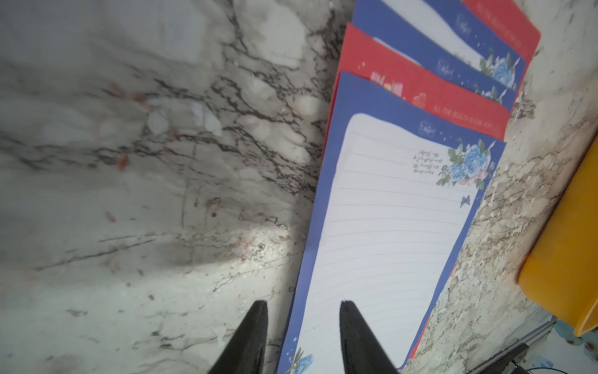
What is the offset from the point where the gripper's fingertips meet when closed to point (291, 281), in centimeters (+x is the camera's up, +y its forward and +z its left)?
(-0.2, 3.4, 0.7)

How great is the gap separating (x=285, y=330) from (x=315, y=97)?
0.13 meters

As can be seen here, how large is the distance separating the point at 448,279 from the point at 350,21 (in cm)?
24.4

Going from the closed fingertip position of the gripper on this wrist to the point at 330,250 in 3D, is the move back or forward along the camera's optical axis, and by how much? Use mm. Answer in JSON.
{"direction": "forward", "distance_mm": 34}

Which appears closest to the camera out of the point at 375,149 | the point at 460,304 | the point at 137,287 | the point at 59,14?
the point at 59,14

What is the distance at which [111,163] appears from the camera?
7.7cm

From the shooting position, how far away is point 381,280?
0.16 meters

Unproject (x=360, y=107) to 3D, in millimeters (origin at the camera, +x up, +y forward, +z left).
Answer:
(39, 105, -30)

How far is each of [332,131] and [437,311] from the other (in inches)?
9.74

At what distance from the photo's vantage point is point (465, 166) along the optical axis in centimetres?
15.7

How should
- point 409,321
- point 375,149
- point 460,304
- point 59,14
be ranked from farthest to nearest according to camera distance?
point 460,304, point 409,321, point 375,149, point 59,14

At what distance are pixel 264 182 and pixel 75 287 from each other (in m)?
0.09

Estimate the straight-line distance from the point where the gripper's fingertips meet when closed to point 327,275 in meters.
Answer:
0.04

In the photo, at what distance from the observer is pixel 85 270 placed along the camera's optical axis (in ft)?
0.27

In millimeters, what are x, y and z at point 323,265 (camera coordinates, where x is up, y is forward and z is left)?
(-44, 131, -14)

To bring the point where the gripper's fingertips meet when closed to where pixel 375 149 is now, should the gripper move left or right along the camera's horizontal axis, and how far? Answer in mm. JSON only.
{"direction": "right", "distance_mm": 42}

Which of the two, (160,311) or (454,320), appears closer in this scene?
(160,311)

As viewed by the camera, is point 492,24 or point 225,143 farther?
point 492,24

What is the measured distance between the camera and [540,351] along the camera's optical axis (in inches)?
23.64

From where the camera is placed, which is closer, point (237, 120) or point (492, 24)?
point (237, 120)

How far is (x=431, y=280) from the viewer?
0.19 metres

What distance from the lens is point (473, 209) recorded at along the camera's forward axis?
18.0 cm

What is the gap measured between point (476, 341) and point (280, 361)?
1.227 ft

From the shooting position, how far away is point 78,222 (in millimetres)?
78

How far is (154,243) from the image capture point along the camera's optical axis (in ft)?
0.30

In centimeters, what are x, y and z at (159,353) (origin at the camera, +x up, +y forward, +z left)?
(-7.9, 10.8, 7.3)

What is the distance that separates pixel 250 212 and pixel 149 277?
52 millimetres
